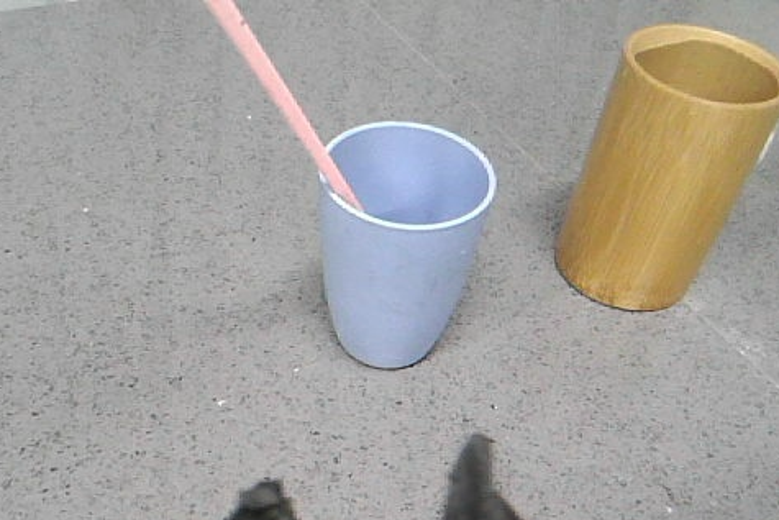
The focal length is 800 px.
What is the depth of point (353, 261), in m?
0.36
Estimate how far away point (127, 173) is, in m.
0.51
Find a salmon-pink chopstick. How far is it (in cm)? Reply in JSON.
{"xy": [292, 110], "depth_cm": 29.7}
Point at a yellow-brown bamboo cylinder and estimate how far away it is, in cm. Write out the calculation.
Pixel: (671, 184)
Edge pixels: (592, 143), (736, 193)
Span in the image = sqrt((736 - 592)**2 + (193 - 143)**2) = 152 px
Real span ~ 7.6 cm
Depth = focal length * real span / span in the image = 800 * 7.6 / 152 = 40.0 cm
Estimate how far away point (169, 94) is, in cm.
57.1
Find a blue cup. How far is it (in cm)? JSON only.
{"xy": [399, 255], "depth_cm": 34.2}
